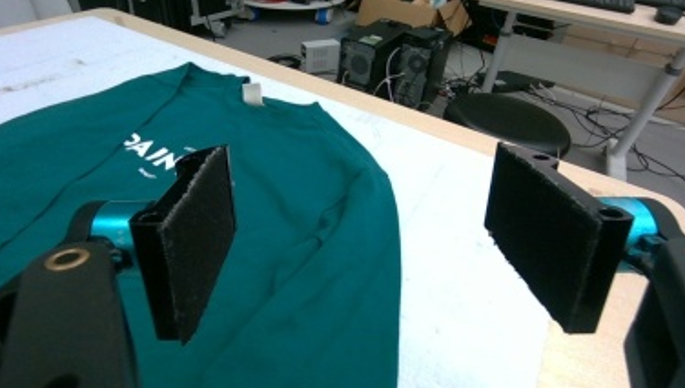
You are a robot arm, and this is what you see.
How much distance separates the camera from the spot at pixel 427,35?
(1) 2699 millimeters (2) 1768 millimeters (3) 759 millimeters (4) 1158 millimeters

(2)

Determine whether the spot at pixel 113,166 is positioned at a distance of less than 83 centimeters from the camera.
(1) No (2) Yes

(2)

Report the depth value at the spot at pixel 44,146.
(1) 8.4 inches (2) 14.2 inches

(2)

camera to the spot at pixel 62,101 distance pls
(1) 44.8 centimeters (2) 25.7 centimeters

(1)

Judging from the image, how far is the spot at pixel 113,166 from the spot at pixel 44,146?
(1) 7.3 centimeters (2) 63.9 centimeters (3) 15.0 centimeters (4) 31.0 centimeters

(1)

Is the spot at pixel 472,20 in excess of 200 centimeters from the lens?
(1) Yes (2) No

(1)

